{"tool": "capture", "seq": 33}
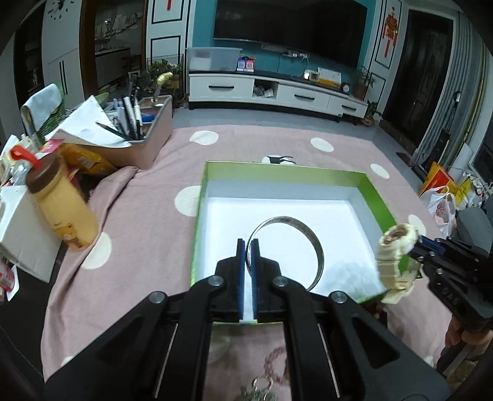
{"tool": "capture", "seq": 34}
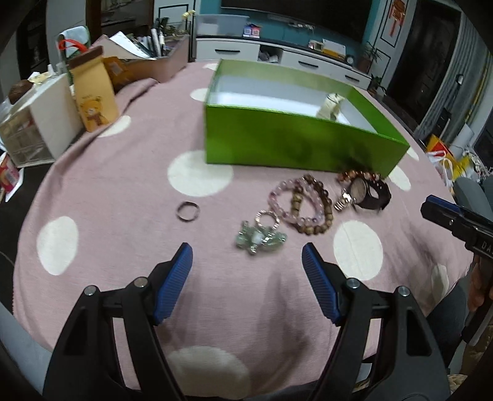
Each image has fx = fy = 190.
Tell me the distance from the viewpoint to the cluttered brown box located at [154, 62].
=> approx. 300 millimeters
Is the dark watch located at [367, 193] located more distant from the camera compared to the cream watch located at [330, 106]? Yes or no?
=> no
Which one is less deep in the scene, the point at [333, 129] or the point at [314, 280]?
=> the point at [314, 280]
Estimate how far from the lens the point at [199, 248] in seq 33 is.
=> approx. 194 millimeters
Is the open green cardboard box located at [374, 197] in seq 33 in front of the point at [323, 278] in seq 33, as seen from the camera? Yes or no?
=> no
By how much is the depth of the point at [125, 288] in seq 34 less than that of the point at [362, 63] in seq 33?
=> 1527 millimeters
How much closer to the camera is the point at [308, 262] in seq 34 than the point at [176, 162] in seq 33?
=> 259 millimeters
